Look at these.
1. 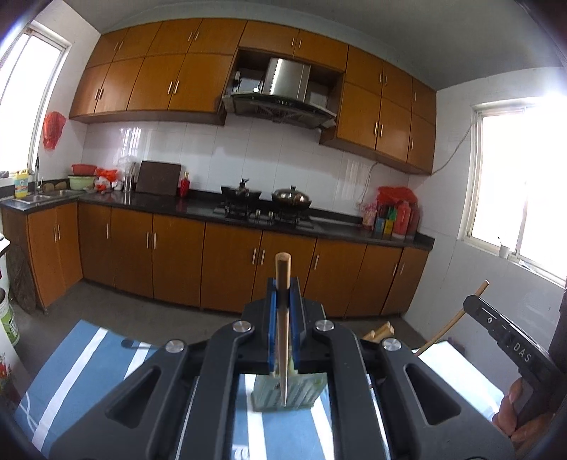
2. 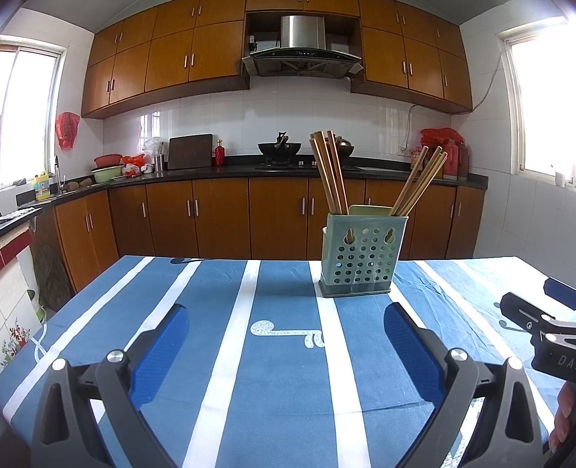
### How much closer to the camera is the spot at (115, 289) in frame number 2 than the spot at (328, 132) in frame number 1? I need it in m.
1.33 m

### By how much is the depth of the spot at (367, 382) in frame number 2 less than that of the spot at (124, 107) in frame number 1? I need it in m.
0.98 m

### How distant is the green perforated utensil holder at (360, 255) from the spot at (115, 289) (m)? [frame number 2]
Around 0.45 m

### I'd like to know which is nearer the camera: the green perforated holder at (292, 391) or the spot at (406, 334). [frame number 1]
The green perforated holder at (292, 391)

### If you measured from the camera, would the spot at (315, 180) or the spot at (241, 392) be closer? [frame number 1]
The spot at (241, 392)

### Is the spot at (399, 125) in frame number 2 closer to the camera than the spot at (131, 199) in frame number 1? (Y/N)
N

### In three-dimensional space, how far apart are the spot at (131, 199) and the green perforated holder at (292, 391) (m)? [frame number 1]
Around 1.69 m

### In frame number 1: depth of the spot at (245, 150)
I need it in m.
Around 1.80 m

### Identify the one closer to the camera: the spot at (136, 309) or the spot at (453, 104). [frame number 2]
The spot at (136, 309)

